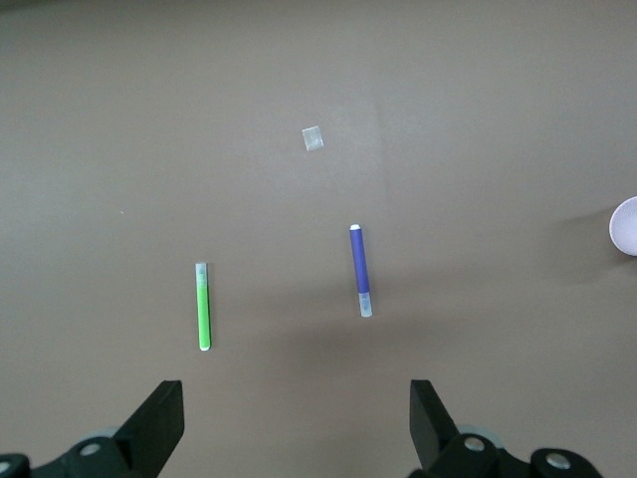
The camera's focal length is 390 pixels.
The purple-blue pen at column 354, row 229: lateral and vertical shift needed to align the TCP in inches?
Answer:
right by 2.2 in, up by 1.9 in
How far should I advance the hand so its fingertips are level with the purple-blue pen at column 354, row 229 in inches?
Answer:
15.0 in
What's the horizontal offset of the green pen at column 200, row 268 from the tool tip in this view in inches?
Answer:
left by 6.6 in
